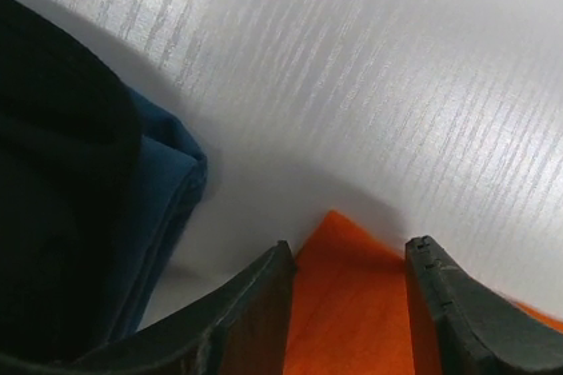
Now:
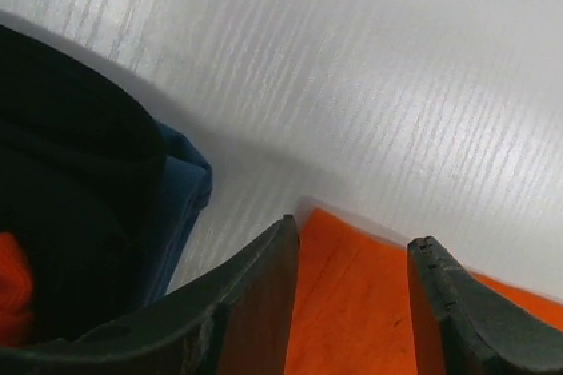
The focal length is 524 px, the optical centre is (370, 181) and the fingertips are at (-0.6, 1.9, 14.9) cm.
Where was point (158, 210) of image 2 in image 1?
[133, 204]
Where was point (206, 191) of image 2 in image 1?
[197, 184]
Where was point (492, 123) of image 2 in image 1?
[544, 126]
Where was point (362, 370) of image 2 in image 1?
out of view
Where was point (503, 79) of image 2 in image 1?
[560, 74]
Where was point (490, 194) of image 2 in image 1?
[535, 209]
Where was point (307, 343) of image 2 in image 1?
[311, 368]
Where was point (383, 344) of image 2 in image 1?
out of view
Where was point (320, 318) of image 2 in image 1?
[327, 339]
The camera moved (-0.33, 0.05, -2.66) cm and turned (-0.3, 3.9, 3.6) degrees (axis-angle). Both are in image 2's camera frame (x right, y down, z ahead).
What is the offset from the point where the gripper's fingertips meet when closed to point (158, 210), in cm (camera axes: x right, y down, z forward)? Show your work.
Match in image 1: (133, 204)
Lens distortion: small
Without the rotation = (133, 204) rotated by (0.3, -3.9, -3.6) degrees = (91, 218)
Shift in x = 91 - 158 = -67 px
Pixels from centre = 91 - 370 = -279 px
Depth = (focal length × move right - pixels from centre × move ahead) / shift = (524 × (-0.33) - (-279) × (-2.66)) / (-67) = (-172.92 - 742.14) / (-67) = -915.06 / (-67) = 13.7 cm
Right of the camera = (x - centre x) × depth / focal length = (158 - 370) × 13.7 / 524 = -5.5 cm
Down from the camera = (y - centre y) × depth / focal length = (210 - 181) × 13.7 / 524 = 0.8 cm
Offset = (right, down, depth) - fingertips = (-5.5, 0.8, 13.7) - (-0.6, 1.9, 14.9) = (-4.9, -1.1, -1.2) cm
If I closed now, would that point be between the fingertips? maybe
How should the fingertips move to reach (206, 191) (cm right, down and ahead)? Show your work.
Match in image 1: (197, 184)
Lens distortion: small
Without the rotation = (197, 184) rotated by (0.3, -3.9, -3.6) degrees = (157, 194)
Shift in x = 157 - 206 = -49 px
Pixels from centre = 157 - 370 = -213 px
Depth = (focal length × move right - pixels from centre × move ahead) / shift = (524 × (-0.33) - (-213) × (-2.66)) / (-49) = (-172.92 - 566.58) / (-49) = -739.5 / (-49) = 15.1 cm
Right of the camera = (x - centre x) × depth / focal length = (206 - 370) × 15.1 / 524 = -4.7 cm
Down from the camera = (y - centre y) × depth / focal length = (191 - 181) × 15.1 / 524 = 0.3 cm
Offset = (right, down, depth) - fingertips = (-4.7, 0.3, 15.1) - (-0.6, 1.9, 14.9) = (-4.1, -1.6, 0.2) cm
If I closed now, would that point be between the fingertips? maybe
